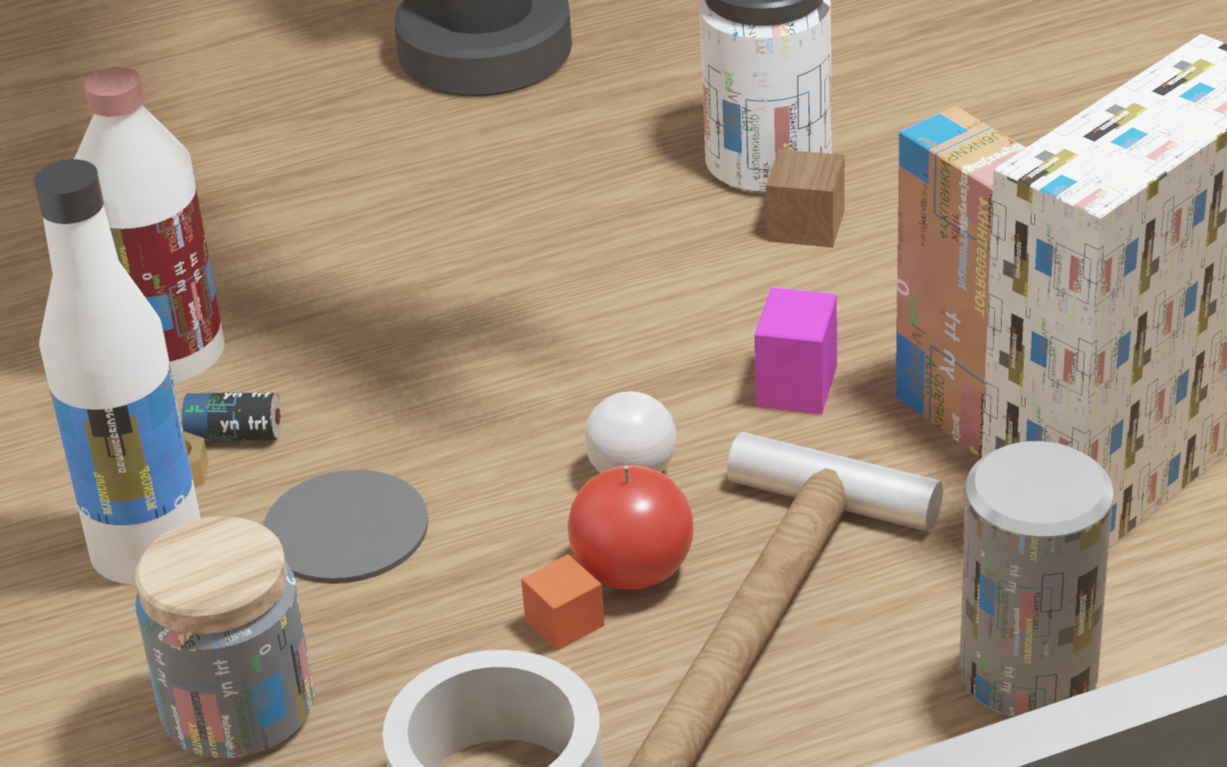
The distance from the camera to the bottle located at (154, 217) is 1.41 meters.
The block located at (563, 602) and the hammer located at (777, 573) sit about 0.11 meters from each other.
The estimated depth of the block located at (563, 602) from the camera is 1.26 meters.
From the point at (728, 338) to the bottle located at (154, 217) it is 0.33 meters.
From the lens, the hammer located at (777, 573) is about 1.28 meters away.
The depth of the point at (280, 499) is 1.38 meters.
Looking through the camera, the point at (728, 338) is about 1.48 meters away.
The camera sees the point at (1222, 139) at a depth of 1.22 meters.
